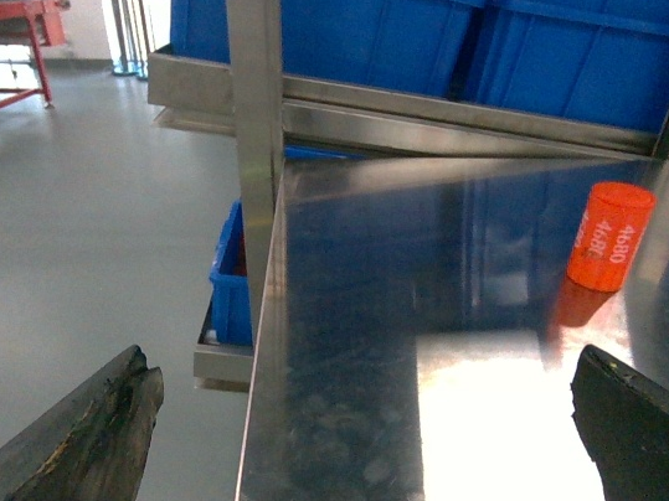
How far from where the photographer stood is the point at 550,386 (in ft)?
1.106

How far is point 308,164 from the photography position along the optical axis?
69.1 cm

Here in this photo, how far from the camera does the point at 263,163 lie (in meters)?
0.716

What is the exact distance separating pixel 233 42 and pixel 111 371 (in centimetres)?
61.9

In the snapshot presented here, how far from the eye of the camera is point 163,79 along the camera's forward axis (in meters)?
0.693

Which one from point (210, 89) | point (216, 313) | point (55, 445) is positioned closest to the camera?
point (55, 445)

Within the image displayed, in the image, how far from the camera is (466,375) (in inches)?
13.56

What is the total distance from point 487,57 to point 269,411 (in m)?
0.662

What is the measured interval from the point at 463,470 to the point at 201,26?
703 millimetres

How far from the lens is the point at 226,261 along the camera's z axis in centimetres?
102.5

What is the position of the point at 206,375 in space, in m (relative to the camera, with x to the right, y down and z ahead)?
(-0.259, 0.252, 1.000)

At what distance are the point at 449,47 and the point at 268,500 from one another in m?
0.726

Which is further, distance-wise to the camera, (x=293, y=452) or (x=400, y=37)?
(x=400, y=37)

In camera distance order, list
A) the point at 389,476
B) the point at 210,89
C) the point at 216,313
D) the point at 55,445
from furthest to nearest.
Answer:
the point at 216,313, the point at 210,89, the point at 389,476, the point at 55,445

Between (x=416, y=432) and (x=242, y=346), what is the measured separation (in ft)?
2.512

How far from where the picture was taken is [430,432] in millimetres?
299

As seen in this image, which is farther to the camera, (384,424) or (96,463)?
(384,424)

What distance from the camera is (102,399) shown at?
7.8cm

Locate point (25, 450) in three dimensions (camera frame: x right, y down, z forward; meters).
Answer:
(-0.043, 0.028, 0.068)

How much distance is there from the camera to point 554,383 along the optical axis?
0.338 metres

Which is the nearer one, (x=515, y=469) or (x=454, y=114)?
(x=515, y=469)

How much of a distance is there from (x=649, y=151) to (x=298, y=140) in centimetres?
54.5

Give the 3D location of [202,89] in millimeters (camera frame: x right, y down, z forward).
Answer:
(-187, -228, 704)
